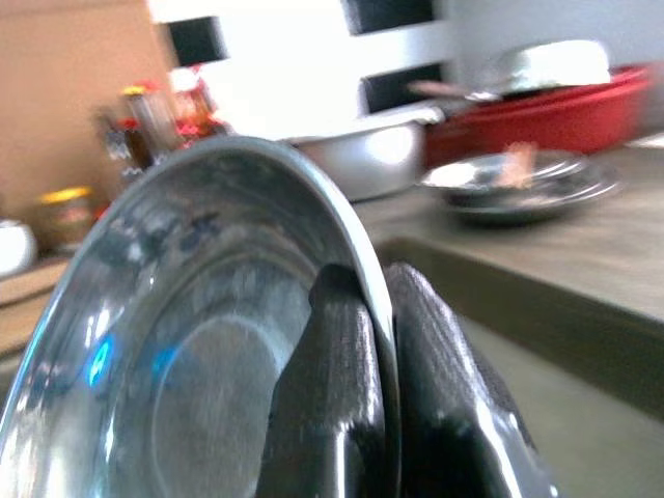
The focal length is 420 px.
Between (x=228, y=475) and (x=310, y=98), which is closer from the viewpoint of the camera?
(x=228, y=475)

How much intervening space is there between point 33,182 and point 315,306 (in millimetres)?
995

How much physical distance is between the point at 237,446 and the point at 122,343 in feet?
0.229

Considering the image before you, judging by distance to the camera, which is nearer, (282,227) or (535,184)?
(282,227)

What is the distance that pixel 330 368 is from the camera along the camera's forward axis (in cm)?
6.1

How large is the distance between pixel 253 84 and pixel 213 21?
153 millimetres

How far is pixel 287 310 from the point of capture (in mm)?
140

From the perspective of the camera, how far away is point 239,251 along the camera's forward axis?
0.520 feet

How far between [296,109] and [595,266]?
0.816 metres

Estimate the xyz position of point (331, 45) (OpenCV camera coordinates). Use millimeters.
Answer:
(1, -483, 1025)

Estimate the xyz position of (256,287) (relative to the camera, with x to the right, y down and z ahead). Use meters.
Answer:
(-0.027, 0.016, 0.152)

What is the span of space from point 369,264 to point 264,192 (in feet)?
0.226

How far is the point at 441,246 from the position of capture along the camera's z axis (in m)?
0.449

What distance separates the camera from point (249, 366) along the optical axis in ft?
0.470

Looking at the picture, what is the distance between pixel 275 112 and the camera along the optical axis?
3.317 feet

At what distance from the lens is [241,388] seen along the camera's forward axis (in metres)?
0.142

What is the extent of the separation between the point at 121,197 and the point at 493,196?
36.4 centimetres

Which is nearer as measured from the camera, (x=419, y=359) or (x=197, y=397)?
(x=419, y=359)

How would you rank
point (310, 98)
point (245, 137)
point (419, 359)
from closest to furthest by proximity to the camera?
point (419, 359)
point (245, 137)
point (310, 98)

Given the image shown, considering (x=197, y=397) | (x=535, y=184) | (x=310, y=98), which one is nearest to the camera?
(x=197, y=397)

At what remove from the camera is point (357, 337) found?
0.066m

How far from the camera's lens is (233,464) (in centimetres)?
13.3

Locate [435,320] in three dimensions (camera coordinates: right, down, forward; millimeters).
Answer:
(17, 13, 70)
